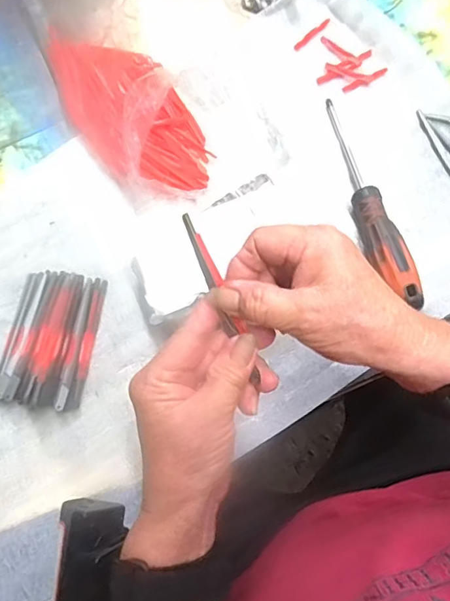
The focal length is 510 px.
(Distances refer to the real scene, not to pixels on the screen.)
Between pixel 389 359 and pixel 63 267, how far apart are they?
0.926 ft

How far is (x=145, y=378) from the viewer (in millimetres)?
272

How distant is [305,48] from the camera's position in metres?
0.481

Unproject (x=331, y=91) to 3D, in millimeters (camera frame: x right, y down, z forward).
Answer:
(97, -186, 467)

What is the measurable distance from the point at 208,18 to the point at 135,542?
45.7 centimetres

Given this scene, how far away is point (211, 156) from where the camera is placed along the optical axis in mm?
447

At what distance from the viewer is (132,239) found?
0.431 m

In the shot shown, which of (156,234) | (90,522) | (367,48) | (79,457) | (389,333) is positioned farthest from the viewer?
(367,48)

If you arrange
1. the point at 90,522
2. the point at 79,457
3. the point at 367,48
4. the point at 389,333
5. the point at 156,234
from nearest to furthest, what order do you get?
the point at 389,333 < the point at 90,522 < the point at 79,457 < the point at 156,234 < the point at 367,48

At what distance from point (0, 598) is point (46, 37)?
0.467 m

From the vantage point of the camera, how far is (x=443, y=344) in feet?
0.844

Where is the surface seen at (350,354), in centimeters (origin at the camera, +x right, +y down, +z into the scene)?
(6.4, 2.9, 25.6)

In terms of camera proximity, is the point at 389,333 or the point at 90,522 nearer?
the point at 389,333

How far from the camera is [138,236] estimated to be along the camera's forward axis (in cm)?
43.1

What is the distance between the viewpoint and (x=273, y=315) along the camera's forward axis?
0.260 m

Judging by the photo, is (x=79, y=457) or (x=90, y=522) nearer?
(x=90, y=522)

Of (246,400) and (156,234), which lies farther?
(156,234)

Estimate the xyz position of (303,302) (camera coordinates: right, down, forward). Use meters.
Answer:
(0.040, 0.002, 0.254)

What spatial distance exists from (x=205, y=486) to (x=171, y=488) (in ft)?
0.059

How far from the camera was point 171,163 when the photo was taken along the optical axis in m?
0.438

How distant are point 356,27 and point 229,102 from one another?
0.453 ft

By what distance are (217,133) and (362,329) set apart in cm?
27.0

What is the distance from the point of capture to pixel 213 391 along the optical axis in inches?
10.64
